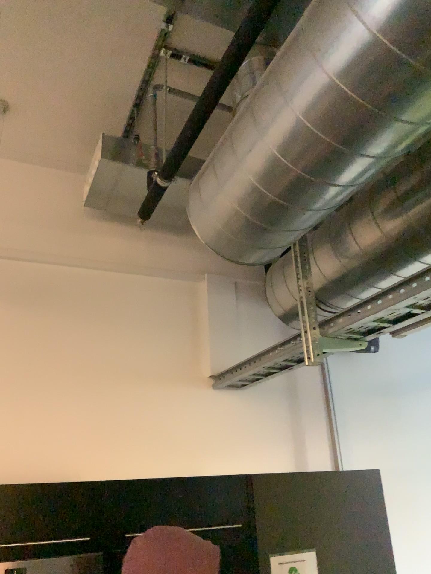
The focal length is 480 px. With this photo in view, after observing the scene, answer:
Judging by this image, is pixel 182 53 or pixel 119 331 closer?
pixel 182 53

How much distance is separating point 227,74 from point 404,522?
111 inches

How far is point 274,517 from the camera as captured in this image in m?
1.91

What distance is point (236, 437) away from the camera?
2.61 m

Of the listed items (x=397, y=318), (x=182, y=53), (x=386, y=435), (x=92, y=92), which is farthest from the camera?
(x=386, y=435)

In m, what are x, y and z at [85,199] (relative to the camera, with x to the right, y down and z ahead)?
(-0.67, -0.43, 2.50)

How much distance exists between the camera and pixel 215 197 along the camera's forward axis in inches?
56.3

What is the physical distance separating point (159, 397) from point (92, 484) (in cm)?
85

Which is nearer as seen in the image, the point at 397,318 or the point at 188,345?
the point at 397,318

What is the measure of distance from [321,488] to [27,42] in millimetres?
2229

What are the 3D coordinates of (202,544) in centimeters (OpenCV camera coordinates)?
(-3, 69, 126)

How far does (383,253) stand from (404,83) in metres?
0.90

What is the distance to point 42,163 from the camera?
2697mm

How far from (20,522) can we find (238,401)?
54.3 inches

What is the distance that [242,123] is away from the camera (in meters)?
1.27

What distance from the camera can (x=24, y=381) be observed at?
2279 mm

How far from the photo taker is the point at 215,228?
4.85 feet

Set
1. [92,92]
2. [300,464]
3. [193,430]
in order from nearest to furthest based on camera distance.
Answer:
[92,92] → [193,430] → [300,464]

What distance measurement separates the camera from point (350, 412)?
2994 mm

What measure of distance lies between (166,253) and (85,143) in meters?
0.76

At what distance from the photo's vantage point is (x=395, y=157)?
1.13 meters

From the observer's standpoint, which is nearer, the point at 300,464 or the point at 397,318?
the point at 397,318

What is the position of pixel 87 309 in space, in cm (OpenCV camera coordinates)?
(-68, 15, 255)
